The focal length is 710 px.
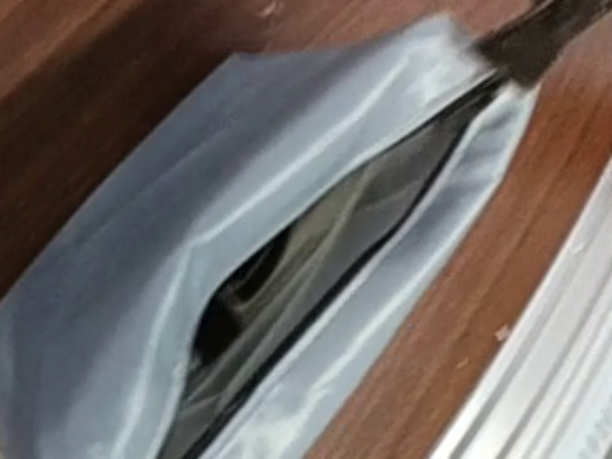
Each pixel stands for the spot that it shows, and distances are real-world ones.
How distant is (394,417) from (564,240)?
159 millimetres

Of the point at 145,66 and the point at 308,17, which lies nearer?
the point at 145,66

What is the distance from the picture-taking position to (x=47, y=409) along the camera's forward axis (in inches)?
5.76

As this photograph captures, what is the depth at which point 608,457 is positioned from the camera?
418 mm

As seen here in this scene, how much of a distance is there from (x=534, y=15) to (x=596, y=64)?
10.65 inches

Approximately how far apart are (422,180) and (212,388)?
3.46 inches

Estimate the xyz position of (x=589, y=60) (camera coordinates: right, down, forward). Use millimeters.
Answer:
(186, -109, 432)

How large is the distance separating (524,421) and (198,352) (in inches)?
10.06

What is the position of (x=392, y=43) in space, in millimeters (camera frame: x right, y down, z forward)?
(26, -53, 201)

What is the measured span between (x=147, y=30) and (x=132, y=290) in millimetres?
138

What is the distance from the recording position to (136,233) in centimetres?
17.1

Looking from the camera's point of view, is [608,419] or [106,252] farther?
[608,419]

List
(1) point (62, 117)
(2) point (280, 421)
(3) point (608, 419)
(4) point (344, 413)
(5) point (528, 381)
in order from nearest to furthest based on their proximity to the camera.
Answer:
(2) point (280, 421), (1) point (62, 117), (4) point (344, 413), (5) point (528, 381), (3) point (608, 419)

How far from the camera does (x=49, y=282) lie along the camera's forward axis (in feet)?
0.619

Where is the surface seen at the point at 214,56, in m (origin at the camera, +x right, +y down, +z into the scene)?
(-0.035, -0.068, 0.272)

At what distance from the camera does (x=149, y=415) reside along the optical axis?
14.5cm

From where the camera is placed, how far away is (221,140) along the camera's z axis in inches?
7.67

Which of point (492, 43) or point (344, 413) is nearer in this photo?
point (492, 43)

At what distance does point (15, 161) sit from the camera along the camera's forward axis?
0.736ft

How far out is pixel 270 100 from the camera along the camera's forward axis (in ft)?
0.664

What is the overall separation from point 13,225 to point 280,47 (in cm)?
13.2

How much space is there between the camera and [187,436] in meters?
0.156

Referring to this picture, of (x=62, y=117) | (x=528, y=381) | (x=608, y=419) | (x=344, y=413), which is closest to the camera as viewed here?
(x=62, y=117)
